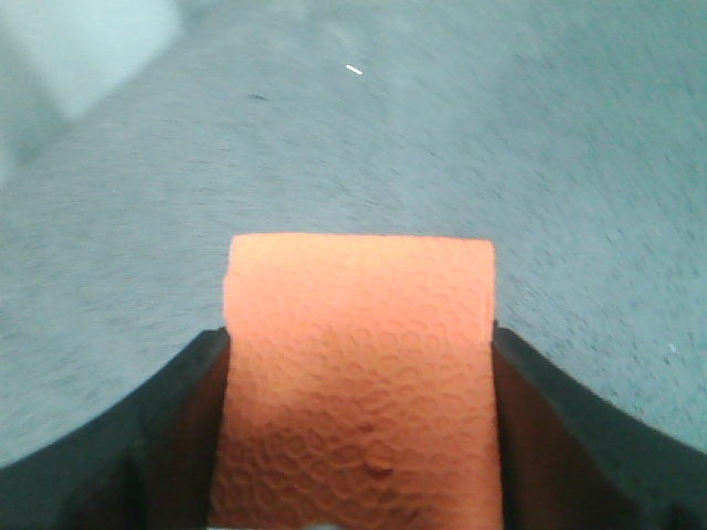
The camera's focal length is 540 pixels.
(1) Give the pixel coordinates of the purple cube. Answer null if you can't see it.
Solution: null
(2) Pixel (644,146) is how far from the camera? Use centimeters.
Solution: 37.3 centimeters
(3) Is distance camera to the orange cube at (360,387) smaller than 6 centimeters? Answer null if you can't see it.
Solution: No
